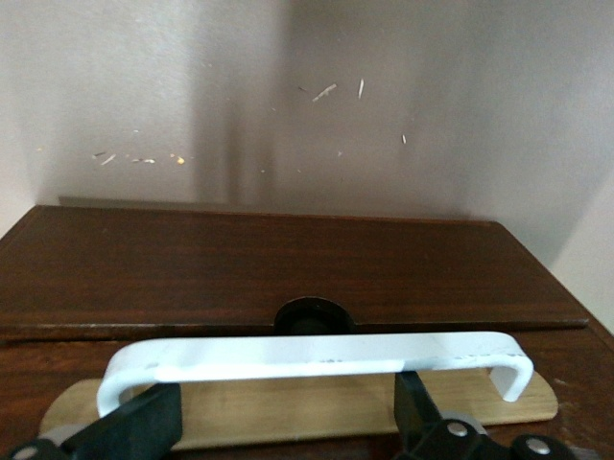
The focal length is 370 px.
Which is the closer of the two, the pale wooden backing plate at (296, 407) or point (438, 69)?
The pale wooden backing plate at (296, 407)
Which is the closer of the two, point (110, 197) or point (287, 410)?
Point (287, 410)
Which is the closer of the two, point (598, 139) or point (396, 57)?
Point (396, 57)
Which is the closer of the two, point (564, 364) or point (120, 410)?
Point (120, 410)
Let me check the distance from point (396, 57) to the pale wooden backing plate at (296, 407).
Approx. 200 millimetres
